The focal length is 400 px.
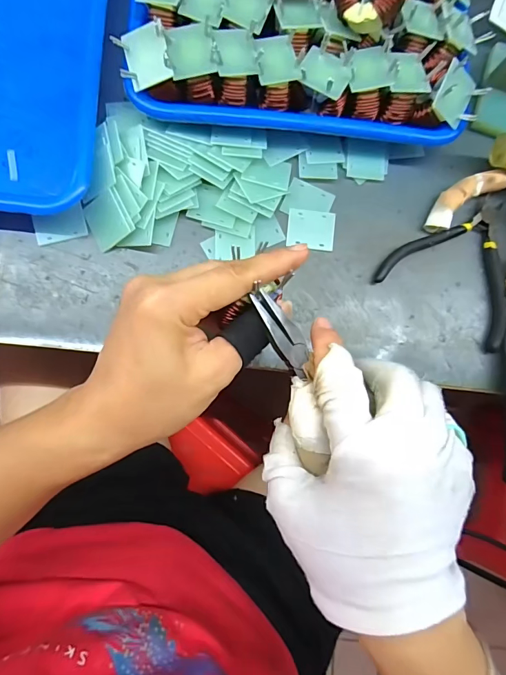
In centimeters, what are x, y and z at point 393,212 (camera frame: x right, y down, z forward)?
(10.8, -9.6, 30.4)

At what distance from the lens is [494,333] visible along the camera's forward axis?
0.977 ft

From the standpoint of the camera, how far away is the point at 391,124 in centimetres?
28.4

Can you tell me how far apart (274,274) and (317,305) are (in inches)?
3.84

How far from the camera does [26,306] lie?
0.885 feet

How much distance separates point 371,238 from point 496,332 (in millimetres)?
116

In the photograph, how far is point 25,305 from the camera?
269mm

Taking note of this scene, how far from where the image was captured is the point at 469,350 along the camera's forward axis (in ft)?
0.981

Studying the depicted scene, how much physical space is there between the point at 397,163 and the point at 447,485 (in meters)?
0.240

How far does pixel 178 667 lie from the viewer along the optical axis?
24.9cm

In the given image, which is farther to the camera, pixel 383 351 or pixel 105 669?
pixel 383 351

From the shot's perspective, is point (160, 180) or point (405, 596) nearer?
point (405, 596)

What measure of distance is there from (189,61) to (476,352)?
0.285 m

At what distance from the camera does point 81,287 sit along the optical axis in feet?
0.898

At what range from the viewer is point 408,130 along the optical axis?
281 millimetres

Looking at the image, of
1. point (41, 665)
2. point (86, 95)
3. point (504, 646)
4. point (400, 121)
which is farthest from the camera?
point (504, 646)

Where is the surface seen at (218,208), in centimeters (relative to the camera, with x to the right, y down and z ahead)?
(-2.5, -9.3, 28.2)

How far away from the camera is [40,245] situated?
273mm

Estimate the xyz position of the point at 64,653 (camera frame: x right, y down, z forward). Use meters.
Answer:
(-0.101, 0.169, 0.215)

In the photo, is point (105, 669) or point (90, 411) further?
point (105, 669)

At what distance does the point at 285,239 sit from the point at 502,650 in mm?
1380

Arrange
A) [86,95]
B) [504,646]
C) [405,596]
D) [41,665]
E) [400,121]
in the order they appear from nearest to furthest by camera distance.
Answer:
1. [405,596]
2. [41,665]
3. [86,95]
4. [400,121]
5. [504,646]

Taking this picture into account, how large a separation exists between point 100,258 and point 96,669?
24.5 centimetres
